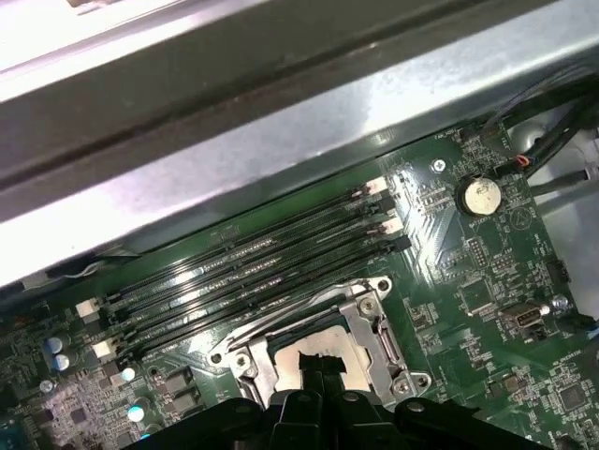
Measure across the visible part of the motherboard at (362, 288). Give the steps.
Physical span ≈ 27.2 cm
Edges: (62, 289), (568, 288)
Apparent span = √((568 - 62)² + (289 - 288)²) = 506 px
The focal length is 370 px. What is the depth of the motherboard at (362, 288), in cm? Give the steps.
Depth = focal length × physical span / apparent span = 370 × 27.2 / 506 = 19.9 cm
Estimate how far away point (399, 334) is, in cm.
19.9
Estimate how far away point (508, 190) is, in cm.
20.3
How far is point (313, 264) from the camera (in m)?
0.194
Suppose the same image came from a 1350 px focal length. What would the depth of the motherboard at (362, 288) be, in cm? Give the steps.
Depth = focal length × physical span / apparent span = 1350 × 27.2 / 506 = 72.6 cm
